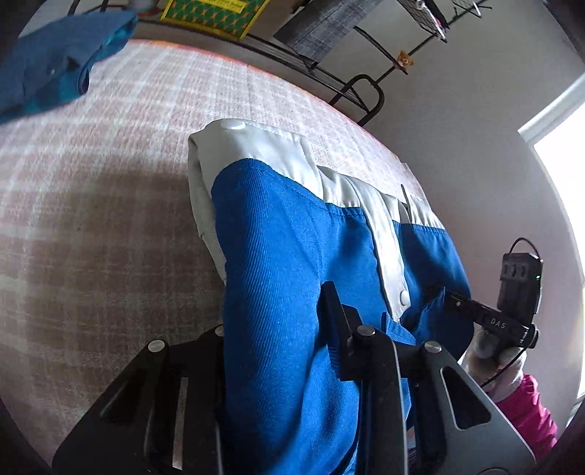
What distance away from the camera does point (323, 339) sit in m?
0.088

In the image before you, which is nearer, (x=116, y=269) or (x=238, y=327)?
(x=238, y=327)

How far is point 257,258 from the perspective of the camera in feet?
0.260

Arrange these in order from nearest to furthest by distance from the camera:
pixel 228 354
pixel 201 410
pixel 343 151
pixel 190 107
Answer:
pixel 201 410
pixel 228 354
pixel 190 107
pixel 343 151

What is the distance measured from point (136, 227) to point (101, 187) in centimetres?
4.6

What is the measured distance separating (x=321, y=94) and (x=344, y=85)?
0.172 m

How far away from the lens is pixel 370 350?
6.4 cm

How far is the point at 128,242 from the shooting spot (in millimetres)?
125

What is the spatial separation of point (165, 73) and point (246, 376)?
1.079ft

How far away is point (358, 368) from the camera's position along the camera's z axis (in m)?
0.062

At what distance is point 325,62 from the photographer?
3.286ft

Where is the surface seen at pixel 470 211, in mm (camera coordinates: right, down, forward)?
(912, -105, 883)

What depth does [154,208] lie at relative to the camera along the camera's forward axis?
0.477ft

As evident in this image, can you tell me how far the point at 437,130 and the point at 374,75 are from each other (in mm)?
530

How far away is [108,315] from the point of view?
98 mm

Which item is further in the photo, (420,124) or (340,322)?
(420,124)

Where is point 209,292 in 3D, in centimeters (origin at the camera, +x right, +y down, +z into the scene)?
(-5.8, 4.3, 14.7)
